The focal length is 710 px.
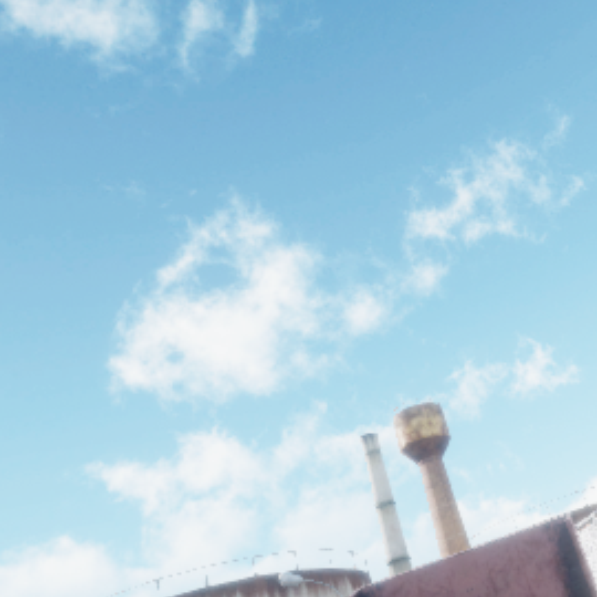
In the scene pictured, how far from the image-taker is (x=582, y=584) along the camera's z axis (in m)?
8.22

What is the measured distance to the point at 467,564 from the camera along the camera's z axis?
9045mm

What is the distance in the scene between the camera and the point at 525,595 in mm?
8500

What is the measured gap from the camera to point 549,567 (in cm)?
851

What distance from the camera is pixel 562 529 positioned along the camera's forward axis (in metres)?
8.63

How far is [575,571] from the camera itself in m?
8.32
